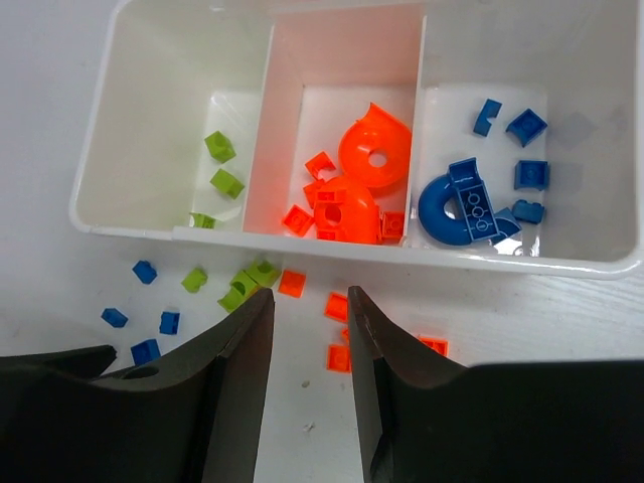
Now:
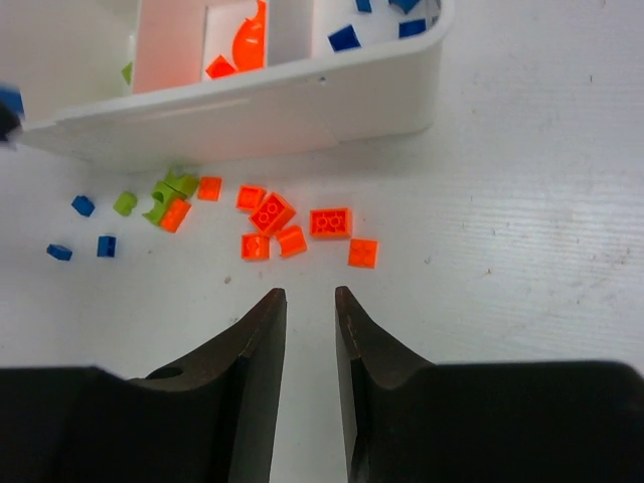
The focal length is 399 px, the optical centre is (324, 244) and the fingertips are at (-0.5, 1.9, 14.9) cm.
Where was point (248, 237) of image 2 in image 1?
[336, 348]
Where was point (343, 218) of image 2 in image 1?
[442, 351]
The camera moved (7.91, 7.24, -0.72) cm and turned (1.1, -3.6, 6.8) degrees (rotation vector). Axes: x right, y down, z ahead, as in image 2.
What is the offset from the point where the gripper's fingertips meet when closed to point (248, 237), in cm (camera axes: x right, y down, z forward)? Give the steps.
Match in image 1: (336, 348)
Lens distortion: small
Corrected for the turn = (336, 348) rotated by (-1.1, 3.6, -6.8) degrees = (374, 353)
Shift in x = 374 - 248 = 126 px
Pixels from centre = 374 - 324 = 50 px
Depth = (focal length * move right - pixels from centre * move ahead) / shift = (399 * 7.91 - 50 * (-0.72)) / 126 = (3156.09 - (-36)) / 126 = 3192.09 / 126 = 25.3 cm
Right of the camera = (x - centre x) * depth / focal length = (248 - 324) * 25.3 / 399 = -4.8 cm
Down from the camera = (y - centre y) * depth / focal length = (237 - 244) * 25.3 / 399 = -0.4 cm
Offset = (right, down, depth) - fingertips = (-4.8, -0.4, 25.3) - (-0.5, 1.9, 14.9) = (-4.3, -2.3, 10.4) cm
Between the fingers? no
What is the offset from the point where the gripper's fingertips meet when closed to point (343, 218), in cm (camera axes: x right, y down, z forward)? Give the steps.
Match in image 1: (442, 351)
Lens distortion: small
Corrected for the turn = (442, 351) rotated by (-1.1, 3.6, -6.8) degrees = (483, 345)
Shift in x = 483 - 343 = 140 px
Pixels from centre = 483 - 324 = 159 px
Depth = (focal length * move right - pixels from centre * move ahead) / shift = (399 * 7.91 - 159 * (-0.72)) / 140 = (3156.09 - (-114.48)) / 140 = 3270.57 / 140 = 23.4 cm
Right of the camera = (x - centre x) * depth / focal length = (343 - 324) * 23.4 / 399 = 1.1 cm
Down from the camera = (y - centre y) * depth / focal length = (218 - 244) * 23.4 / 399 = -1.5 cm
Offset = (right, down, depth) - fingertips = (1.1, -1.5, 23.4) - (-0.5, 1.9, 14.9) = (1.6, -3.4, 8.5) cm
Between the fingers? no
